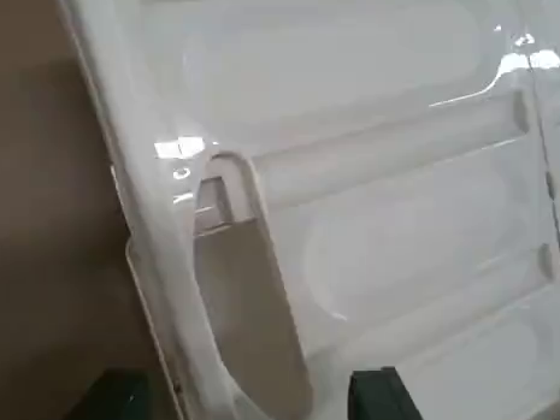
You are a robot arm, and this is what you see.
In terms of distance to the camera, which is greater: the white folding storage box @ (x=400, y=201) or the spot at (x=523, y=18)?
I'd go with the spot at (x=523, y=18).
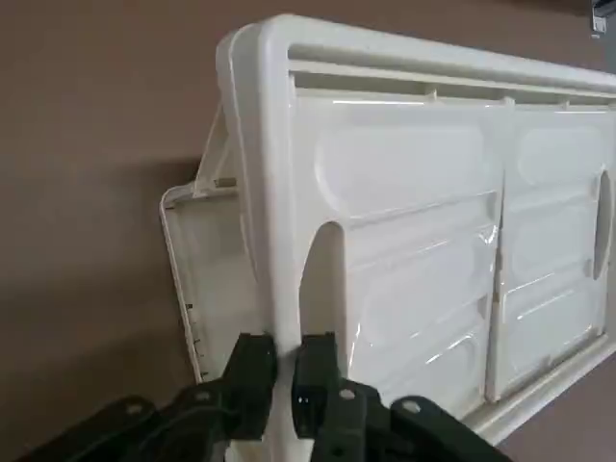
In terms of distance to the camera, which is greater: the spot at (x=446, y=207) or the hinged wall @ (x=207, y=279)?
I'd go with the hinged wall @ (x=207, y=279).
